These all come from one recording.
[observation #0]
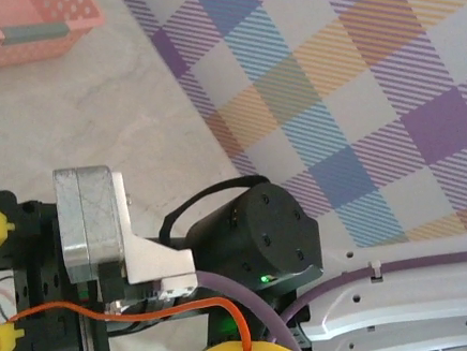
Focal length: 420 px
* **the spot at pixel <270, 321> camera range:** 0.185 m.
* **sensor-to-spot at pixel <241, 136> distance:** 0.777 m.
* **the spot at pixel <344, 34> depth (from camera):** 0.635 m.
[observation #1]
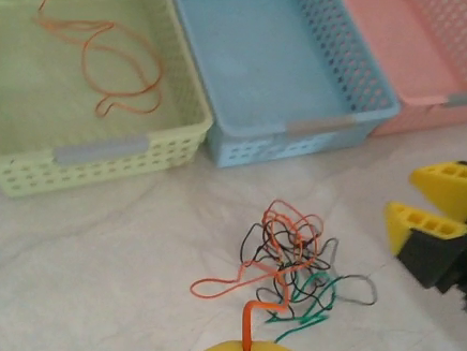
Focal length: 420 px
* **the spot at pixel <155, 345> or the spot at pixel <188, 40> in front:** The spot at pixel <155, 345>.
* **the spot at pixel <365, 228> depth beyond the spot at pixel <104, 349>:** 0.114 m.
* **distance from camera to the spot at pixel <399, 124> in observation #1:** 0.522 m.
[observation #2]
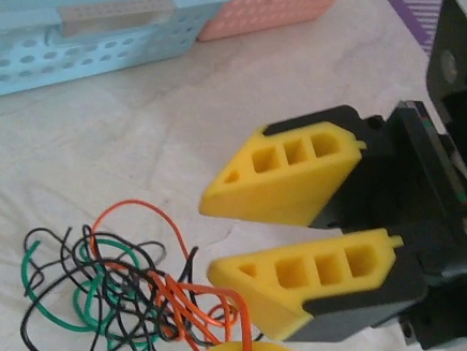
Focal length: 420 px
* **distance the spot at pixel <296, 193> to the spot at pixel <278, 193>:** 0.008 m.
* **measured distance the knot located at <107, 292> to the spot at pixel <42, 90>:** 0.154 m.
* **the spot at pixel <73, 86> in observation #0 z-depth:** 0.546 m.
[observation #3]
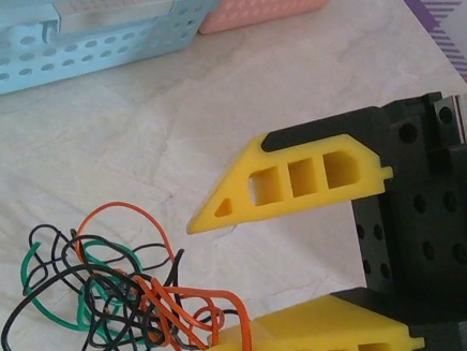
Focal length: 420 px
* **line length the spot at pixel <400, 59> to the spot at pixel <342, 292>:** 0.448 m.
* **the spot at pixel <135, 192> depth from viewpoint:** 0.303 m.
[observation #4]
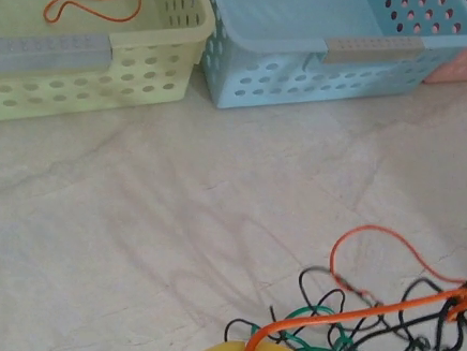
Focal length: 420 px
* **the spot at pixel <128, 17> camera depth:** 0.348 m.
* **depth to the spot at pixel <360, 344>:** 0.278 m.
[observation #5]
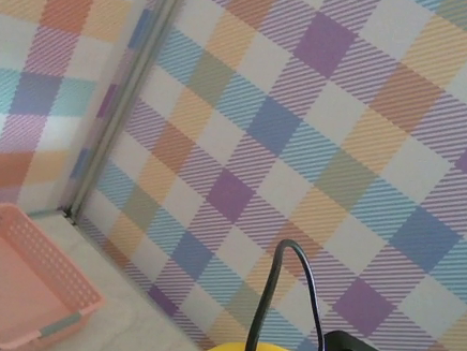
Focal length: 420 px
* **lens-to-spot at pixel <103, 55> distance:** 0.883 m.
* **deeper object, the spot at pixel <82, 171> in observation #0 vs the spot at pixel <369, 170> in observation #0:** The spot at pixel <369, 170> in observation #0.
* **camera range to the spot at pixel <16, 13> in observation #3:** 0.228 m.
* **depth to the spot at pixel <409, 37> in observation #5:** 0.711 m.
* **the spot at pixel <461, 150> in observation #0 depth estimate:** 0.614 m.
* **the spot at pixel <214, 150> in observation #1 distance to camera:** 0.453 m.
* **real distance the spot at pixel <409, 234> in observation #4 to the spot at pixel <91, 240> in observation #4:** 0.238 m.
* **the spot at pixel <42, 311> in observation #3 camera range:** 0.242 m.
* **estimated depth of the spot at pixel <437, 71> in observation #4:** 0.383 m.
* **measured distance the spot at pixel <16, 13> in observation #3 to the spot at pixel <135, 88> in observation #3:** 0.122 m.
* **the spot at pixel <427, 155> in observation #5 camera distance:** 0.713 m.
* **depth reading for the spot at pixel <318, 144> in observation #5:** 0.802 m.
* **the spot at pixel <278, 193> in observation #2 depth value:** 0.165 m.
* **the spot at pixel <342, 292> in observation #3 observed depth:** 0.170 m.
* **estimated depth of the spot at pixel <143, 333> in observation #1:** 0.373 m.
